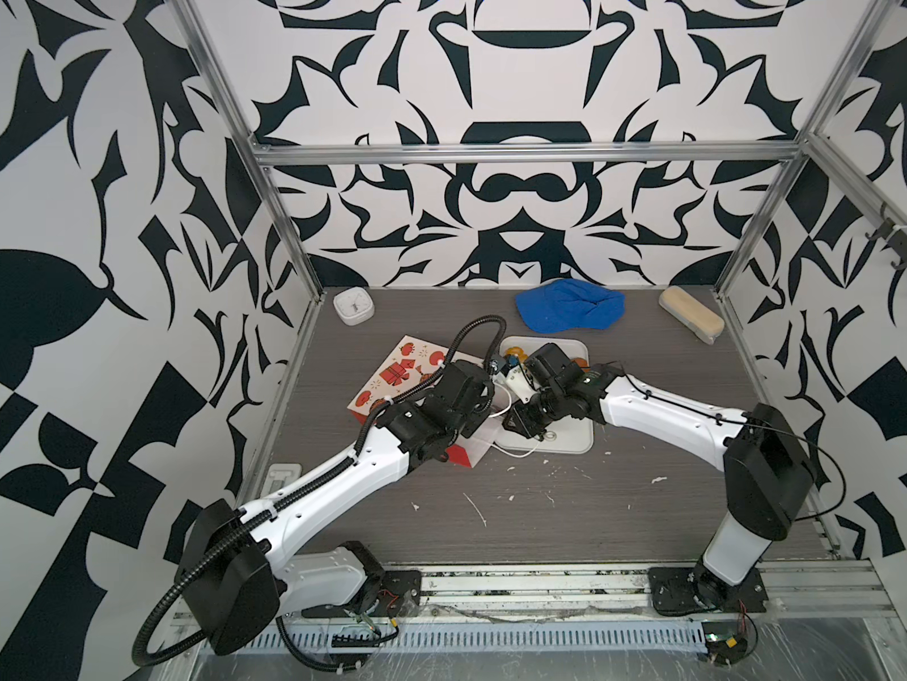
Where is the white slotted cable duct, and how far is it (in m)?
(272, 639), 0.712 m
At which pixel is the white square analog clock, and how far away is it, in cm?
(355, 306), 114.3 cm
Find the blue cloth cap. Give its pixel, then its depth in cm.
(570, 306), 114.0 cm
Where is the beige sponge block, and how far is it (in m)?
(708, 327), 1.114 m
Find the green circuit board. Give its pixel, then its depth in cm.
(725, 643), 71.1 cm
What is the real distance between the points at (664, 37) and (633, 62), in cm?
6.3
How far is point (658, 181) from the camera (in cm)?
102.3
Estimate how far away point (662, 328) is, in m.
1.151
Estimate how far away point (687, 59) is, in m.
0.825
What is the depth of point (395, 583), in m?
0.756
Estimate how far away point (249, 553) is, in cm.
39.7
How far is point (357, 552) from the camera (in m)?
0.663
